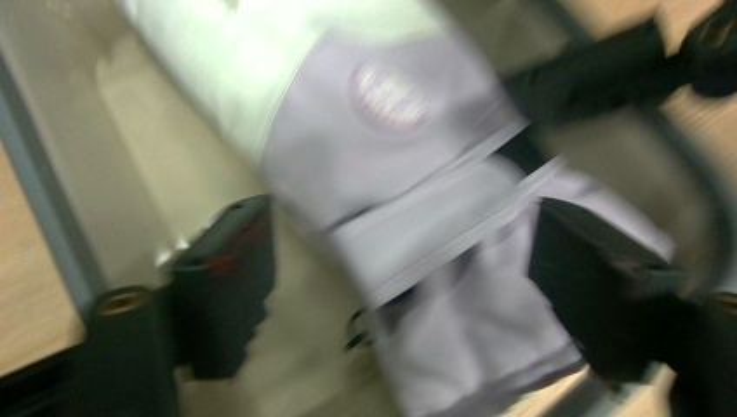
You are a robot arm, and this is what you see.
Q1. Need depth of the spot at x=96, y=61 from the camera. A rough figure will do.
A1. 8 inches

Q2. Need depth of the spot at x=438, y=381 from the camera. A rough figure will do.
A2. 5 inches

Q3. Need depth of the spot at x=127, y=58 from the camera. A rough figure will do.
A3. 8 inches

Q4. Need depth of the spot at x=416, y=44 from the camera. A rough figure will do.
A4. 6 inches

